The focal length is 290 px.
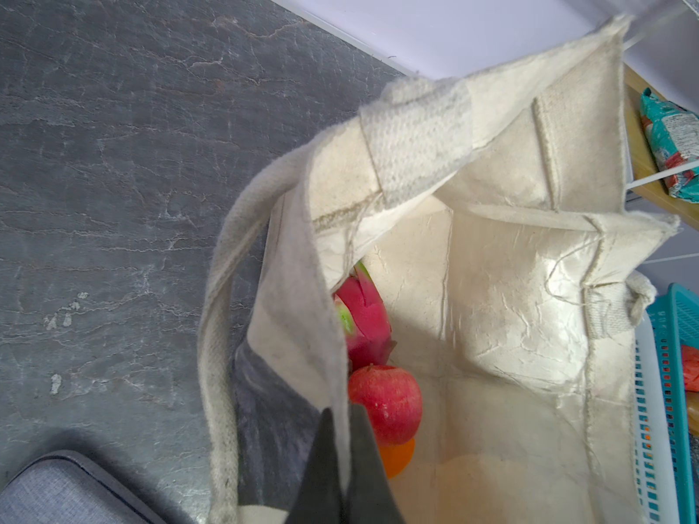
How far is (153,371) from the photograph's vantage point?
0.856 feet

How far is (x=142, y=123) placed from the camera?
29.7cm

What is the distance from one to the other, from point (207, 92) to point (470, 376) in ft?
1.38

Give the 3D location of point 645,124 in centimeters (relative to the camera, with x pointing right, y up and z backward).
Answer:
(40.1, 17.5, -41.4)

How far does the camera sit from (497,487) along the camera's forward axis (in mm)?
255

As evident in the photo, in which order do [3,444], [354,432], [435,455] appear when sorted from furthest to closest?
[435,455]
[3,444]
[354,432]

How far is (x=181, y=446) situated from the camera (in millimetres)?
259

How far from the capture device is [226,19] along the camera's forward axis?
14.31 inches

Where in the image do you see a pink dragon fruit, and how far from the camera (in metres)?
[364, 318], 0.268 metres

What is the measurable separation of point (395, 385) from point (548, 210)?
16.2 centimetres

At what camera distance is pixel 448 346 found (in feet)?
1.13

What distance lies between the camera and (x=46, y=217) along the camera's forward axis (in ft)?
0.81

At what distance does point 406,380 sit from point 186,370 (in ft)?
0.67

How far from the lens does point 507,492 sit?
9.81 inches

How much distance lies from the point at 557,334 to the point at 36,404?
0.43 m

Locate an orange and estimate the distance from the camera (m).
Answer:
(400, 455), 0.264 m

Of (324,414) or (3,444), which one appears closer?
(324,414)

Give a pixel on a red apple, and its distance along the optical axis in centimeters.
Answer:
[389, 404], 22.8 centimeters

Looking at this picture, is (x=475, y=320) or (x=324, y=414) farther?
(x=475, y=320)

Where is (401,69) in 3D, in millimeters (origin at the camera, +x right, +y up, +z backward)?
(84, 298, -488)
